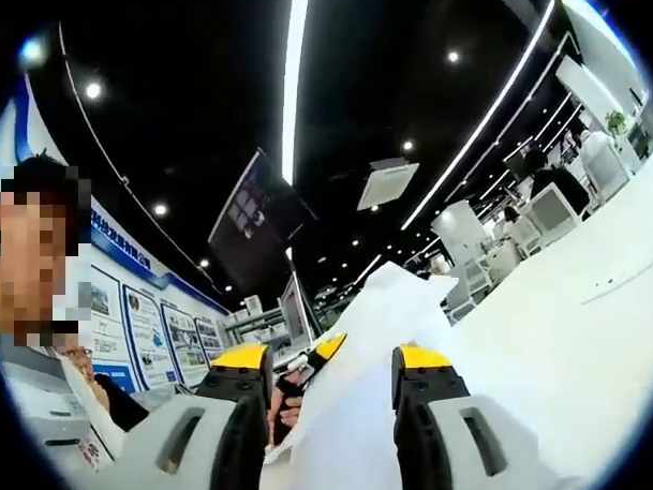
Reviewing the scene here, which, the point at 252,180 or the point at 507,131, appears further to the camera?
the point at 507,131

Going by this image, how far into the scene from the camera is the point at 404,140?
309.9cm

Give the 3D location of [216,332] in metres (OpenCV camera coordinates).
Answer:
(-2.194, 1.732, 3.840)

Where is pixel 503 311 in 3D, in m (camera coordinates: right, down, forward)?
(0.426, 0.161, 0.403)

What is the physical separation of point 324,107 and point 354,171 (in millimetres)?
1305

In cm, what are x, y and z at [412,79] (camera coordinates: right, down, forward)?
(104.6, -205.4, 209.0)

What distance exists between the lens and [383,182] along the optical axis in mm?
3293

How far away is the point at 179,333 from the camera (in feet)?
7.614

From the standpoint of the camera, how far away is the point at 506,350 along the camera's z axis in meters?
0.236

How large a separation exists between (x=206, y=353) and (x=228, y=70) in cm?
369.9

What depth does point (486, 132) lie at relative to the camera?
3.492 metres

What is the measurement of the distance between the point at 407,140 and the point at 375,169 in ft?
2.700

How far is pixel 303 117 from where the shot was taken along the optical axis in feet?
7.241

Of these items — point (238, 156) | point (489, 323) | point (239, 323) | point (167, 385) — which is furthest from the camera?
point (239, 323)

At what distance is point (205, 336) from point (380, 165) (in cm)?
391.5

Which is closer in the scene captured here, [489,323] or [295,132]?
[489,323]

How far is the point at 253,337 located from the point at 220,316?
93.3 cm

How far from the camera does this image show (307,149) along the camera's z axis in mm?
2659

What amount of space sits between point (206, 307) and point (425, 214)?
5661mm

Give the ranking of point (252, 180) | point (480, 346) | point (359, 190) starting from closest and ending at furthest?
point (480, 346) → point (252, 180) → point (359, 190)

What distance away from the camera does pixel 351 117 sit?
7.976 ft

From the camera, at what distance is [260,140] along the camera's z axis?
226.2 cm

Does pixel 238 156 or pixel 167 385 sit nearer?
pixel 167 385
